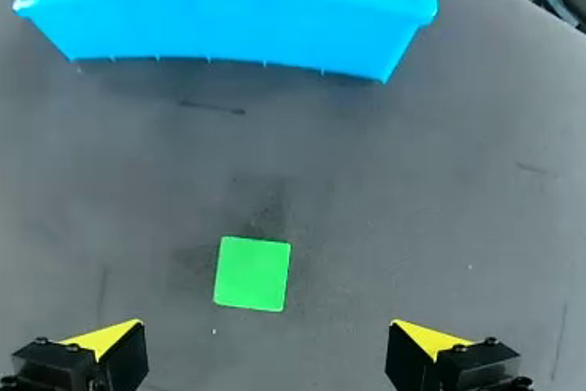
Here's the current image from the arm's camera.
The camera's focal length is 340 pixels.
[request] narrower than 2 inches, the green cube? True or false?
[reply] true
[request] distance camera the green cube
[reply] Around 5.3 inches.
